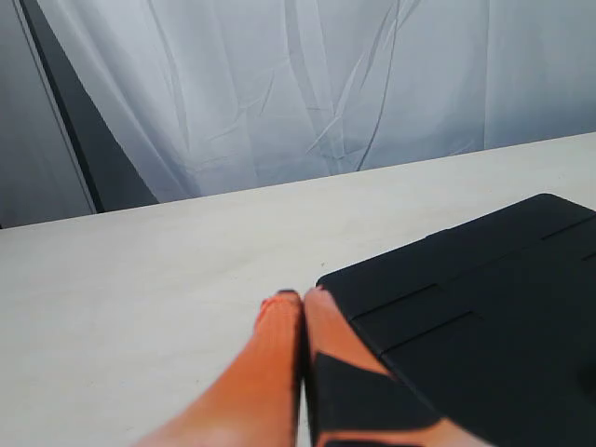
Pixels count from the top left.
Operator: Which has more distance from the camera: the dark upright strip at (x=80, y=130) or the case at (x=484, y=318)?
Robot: The dark upright strip is more distant.
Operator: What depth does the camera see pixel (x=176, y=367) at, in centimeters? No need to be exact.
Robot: It's roughly 41 centimeters from the lens.
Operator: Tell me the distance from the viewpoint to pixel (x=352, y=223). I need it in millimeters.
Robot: Approximately 577 millimeters.
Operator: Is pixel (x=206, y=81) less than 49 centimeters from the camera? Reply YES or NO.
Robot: NO.
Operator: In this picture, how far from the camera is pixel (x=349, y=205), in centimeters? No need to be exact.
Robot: About 62 centimeters.
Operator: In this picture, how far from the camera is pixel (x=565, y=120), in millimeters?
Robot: Looks like 758 millimeters.
